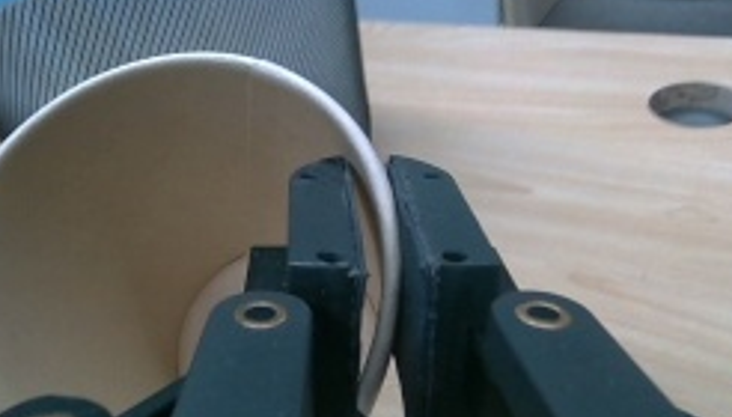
Q: Report the depth value at the spot at pixel column 465, row 275. [centimeters]
A: 7.9 cm.
Q: Between the spot at pixel column 28, row 323 and the cup at column 114, row 260, which is nearer the lens?
A: The spot at pixel column 28, row 323.
Q: Which is the closer of the two, the spot at pixel column 221, row 16 or the spot at pixel column 590, row 96?
A: The spot at pixel column 221, row 16.
Q: Looking at this photo, what's the depth of the spot at pixel column 665, row 117? [centimeters]
A: 37.9 cm.
Q: What's the range from the camera to the spot at pixel column 697, row 171? [centimeters]
A: 34.0 cm.
Q: distance from camera to the spot at pixel column 34, row 4? [centimeters]
A: 22.6 cm.
Q: Please determine how far apart the cup at column 114, row 260 and the spot at pixel column 697, row 171 are. [centimeters]
A: 29.1 cm.
